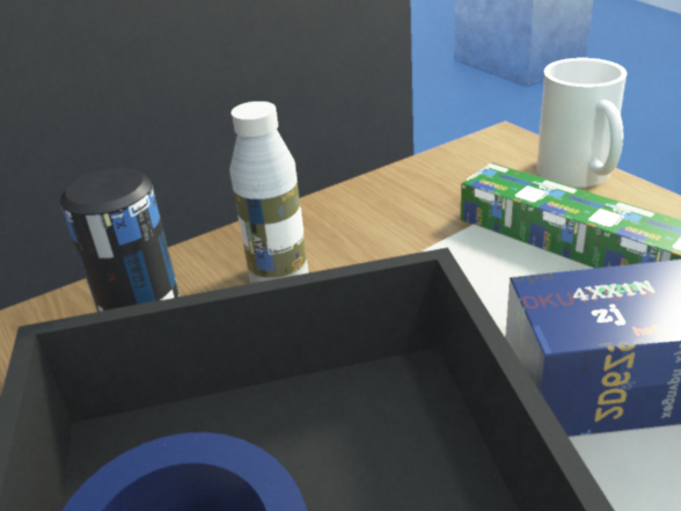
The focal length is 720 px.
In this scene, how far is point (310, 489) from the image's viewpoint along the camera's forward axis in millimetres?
393

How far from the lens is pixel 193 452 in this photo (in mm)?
324

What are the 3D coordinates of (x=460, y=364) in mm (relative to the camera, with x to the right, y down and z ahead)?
(73, 66, 432)

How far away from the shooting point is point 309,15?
0.805m

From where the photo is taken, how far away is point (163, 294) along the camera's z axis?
1.503ft

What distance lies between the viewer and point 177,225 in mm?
829

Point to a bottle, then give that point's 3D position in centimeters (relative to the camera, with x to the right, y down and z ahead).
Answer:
(266, 196), at (-5.2, -4.2, 50.7)

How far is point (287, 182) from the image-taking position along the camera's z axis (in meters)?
0.511

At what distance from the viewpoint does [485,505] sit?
375 mm

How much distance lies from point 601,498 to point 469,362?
0.132 meters

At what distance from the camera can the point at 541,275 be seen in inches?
17.06

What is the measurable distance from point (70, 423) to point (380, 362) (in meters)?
0.198

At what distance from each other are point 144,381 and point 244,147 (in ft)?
0.558

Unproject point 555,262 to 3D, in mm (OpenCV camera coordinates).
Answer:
(168, 5, 557)

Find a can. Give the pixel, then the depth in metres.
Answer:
[119,238], 0.422 metres
